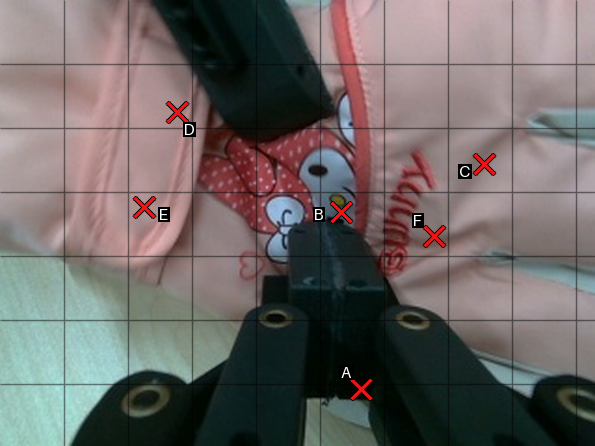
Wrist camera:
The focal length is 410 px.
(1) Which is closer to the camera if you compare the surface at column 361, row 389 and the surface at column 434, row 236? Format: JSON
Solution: {"estimate": "surface at column 361, row 389"}
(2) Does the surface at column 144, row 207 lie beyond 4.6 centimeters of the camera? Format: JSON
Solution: {"estimate": true}
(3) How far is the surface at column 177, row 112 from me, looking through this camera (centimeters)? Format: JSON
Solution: {"estimate_cm": 11}
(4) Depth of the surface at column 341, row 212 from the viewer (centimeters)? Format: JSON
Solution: {"estimate_cm": 11}
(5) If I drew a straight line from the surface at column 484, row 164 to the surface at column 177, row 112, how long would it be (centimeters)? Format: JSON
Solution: {"estimate_cm": 8}
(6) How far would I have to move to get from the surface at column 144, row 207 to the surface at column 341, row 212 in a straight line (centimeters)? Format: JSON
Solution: {"estimate_cm": 5}
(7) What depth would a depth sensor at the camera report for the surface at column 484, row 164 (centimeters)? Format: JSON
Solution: {"estimate_cm": 10}
